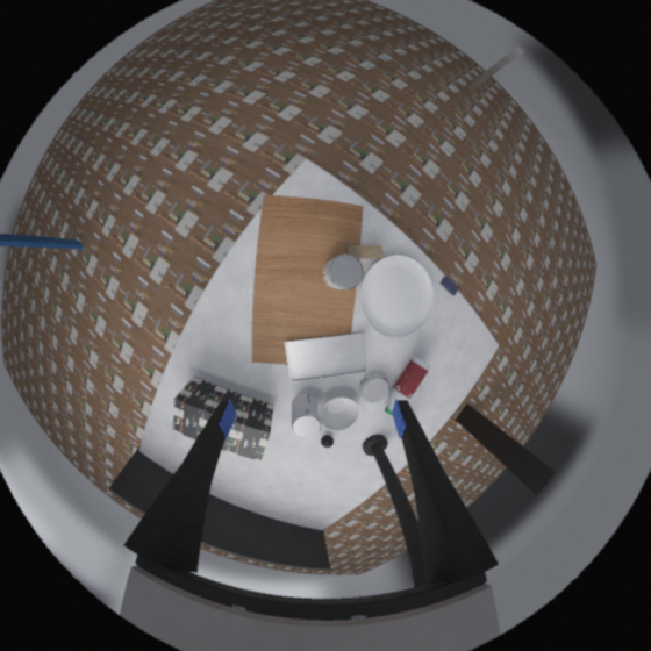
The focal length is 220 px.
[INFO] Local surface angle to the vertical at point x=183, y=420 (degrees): 90°
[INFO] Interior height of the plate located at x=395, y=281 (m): 0.017 metres
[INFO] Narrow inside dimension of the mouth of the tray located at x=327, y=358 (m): 0.109 metres
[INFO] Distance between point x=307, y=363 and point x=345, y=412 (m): 0.193 metres
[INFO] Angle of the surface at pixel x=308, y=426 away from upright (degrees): 90°
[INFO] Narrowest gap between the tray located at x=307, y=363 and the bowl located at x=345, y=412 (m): 0.054 metres
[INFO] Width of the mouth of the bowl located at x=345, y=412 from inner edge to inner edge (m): 0.109 metres
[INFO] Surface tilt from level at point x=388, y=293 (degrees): 0°
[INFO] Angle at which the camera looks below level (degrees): 76°
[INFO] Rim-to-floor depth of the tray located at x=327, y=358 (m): 0.012 metres
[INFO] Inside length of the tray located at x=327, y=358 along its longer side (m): 0.205 metres
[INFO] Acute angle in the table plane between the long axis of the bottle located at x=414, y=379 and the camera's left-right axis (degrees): 59°
